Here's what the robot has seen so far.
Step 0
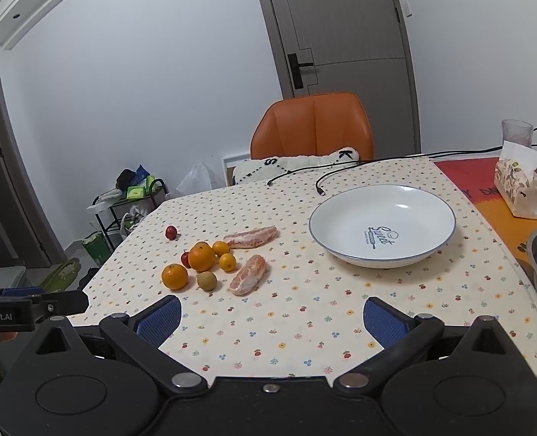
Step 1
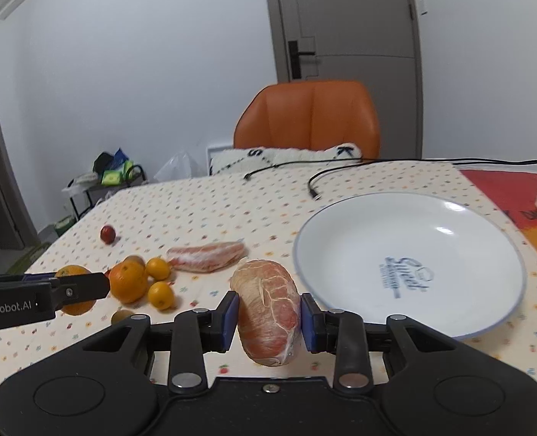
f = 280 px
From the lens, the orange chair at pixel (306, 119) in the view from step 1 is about 87.4 cm away.
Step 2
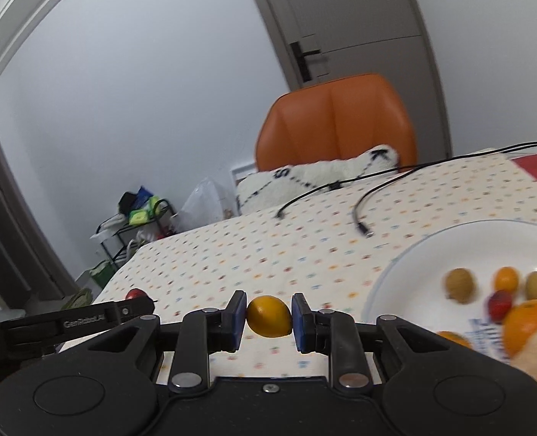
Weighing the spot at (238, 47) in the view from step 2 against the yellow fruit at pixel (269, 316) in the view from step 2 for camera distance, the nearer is the yellow fruit at pixel (269, 316) in the view from step 2.
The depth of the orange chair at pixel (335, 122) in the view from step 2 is 78.0 cm.
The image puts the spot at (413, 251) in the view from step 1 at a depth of 25.5 cm.
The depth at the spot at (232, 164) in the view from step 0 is 192.5 cm.
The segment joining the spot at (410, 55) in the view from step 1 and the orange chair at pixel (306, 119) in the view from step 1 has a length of 108.4 cm.
